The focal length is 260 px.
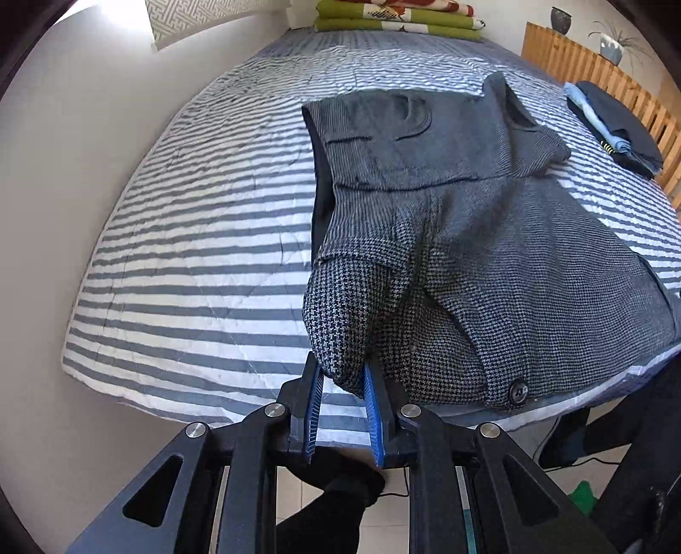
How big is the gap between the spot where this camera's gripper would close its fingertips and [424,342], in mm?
66

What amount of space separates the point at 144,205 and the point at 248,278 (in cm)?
27.4

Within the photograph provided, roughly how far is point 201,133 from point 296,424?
547 millimetres

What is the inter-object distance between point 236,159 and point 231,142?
0.194ft

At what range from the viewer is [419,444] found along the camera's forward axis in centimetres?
6.1

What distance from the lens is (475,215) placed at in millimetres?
220

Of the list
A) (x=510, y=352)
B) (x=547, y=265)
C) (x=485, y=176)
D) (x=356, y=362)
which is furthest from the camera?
(x=485, y=176)

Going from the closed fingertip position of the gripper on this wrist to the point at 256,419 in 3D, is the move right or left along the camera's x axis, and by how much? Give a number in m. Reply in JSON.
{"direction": "left", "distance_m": 0.026}

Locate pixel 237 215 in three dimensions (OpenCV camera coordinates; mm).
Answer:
(-121, -87, 281)

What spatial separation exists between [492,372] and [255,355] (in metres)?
0.188

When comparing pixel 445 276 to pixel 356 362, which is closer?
pixel 356 362

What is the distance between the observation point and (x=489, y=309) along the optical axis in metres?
0.183

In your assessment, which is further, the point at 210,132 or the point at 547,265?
the point at 210,132

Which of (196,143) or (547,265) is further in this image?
(196,143)

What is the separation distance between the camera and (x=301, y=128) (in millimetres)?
352

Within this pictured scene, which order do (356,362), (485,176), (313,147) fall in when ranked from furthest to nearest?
1. (313,147)
2. (485,176)
3. (356,362)

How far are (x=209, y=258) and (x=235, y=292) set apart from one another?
0.060 m

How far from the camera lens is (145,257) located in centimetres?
27.1

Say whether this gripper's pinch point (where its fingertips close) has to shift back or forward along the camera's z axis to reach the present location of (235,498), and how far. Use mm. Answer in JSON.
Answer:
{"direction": "back", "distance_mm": 89}

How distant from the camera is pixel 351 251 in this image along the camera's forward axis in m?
0.158

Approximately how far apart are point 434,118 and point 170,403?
0.498 meters

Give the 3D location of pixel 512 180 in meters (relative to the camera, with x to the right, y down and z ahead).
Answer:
(0.206, -0.132, 0.248)

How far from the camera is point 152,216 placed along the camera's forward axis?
0.306 metres

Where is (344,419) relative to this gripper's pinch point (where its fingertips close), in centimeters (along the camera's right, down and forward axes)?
(0.3, 6.1, 4.8)

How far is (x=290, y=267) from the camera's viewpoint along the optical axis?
24.3 cm

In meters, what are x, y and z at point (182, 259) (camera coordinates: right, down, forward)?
(-0.183, -0.035, 0.263)

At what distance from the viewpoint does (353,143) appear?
11.91 inches
